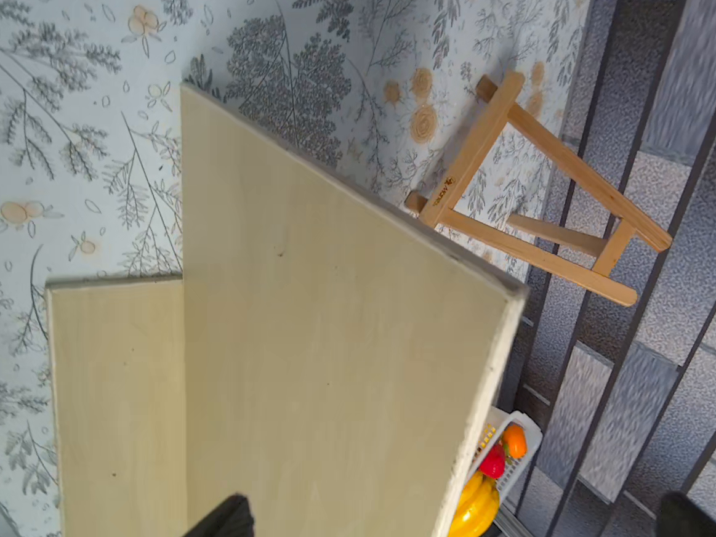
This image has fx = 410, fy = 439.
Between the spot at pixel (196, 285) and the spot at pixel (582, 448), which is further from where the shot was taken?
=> the spot at pixel (582, 448)
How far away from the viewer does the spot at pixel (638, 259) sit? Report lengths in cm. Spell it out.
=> fifty-eight centimetres
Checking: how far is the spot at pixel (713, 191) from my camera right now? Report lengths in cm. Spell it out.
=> forty-seven centimetres
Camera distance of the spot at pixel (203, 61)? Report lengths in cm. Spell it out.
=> thirty-four centimetres
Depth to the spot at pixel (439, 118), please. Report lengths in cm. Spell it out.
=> forty-seven centimetres
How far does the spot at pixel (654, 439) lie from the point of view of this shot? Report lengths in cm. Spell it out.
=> sixty-four centimetres
